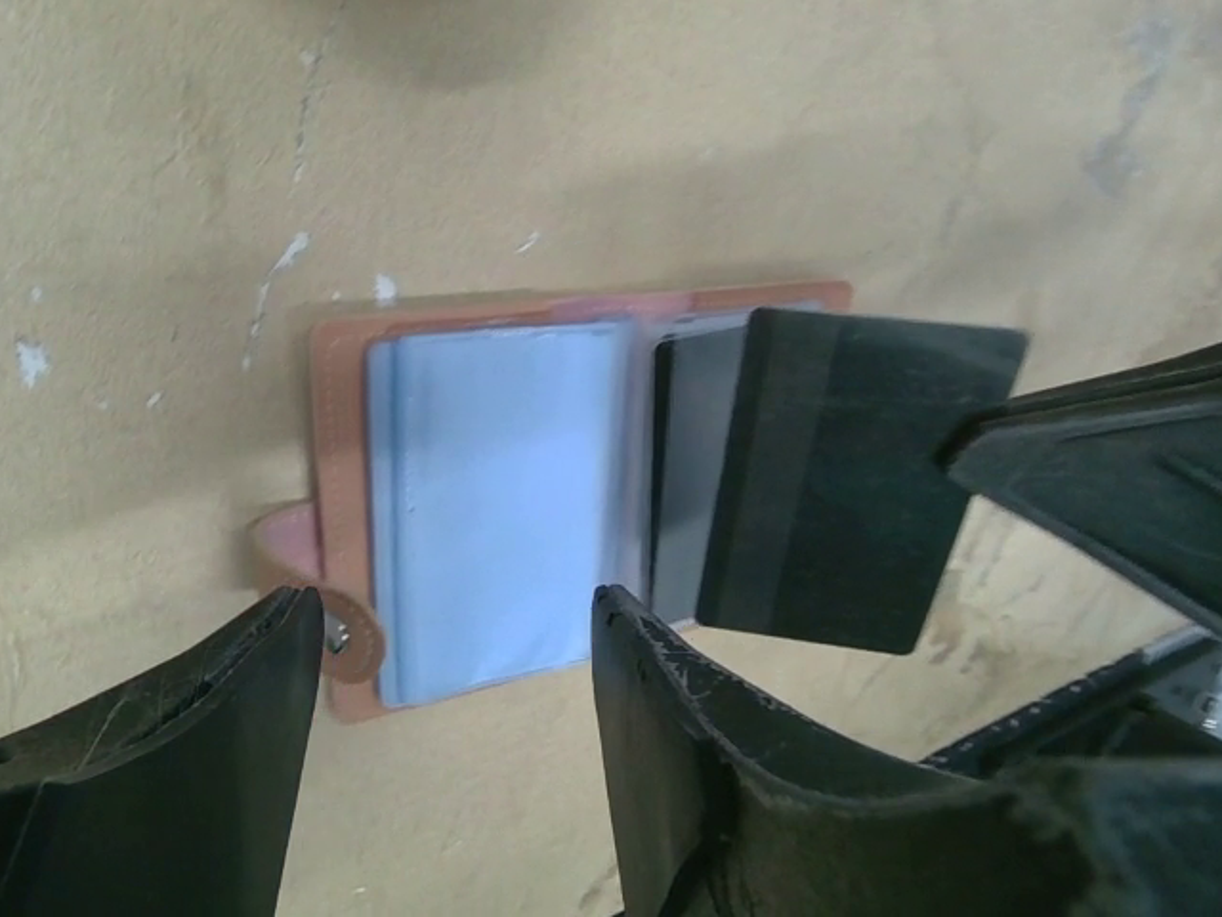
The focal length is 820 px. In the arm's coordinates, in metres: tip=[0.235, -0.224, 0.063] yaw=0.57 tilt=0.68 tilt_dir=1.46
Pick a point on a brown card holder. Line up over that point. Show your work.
Brown card holder: at (308, 535)
Where the gripper would land: (359, 509)
Offset right in the image: about -0.013 m
Offset up in the image: about -0.005 m
Image right, in the arm's axes = (cos(yaw), sin(yaw)) = (cos(0.57), sin(0.57)) = (0.842, 0.540)
Image up, in the arm's axes = (-sin(yaw), cos(yaw)) = (-0.540, 0.842)
Move = offset right * image right + offset up * image up = -0.013 * (0.842, 0.540) + (-0.005) * (-0.540, 0.842) = (-0.008, -0.011) m
Target = tip + move = (0.235, -0.224) + (-0.008, -0.011) = (0.227, -0.235) m
Length of the move = sqrt((-0.008)^2 + (-0.011)^2) = 0.014 m
Already lined up (within 0.02 m)? 0.014 < 0.02, so yes
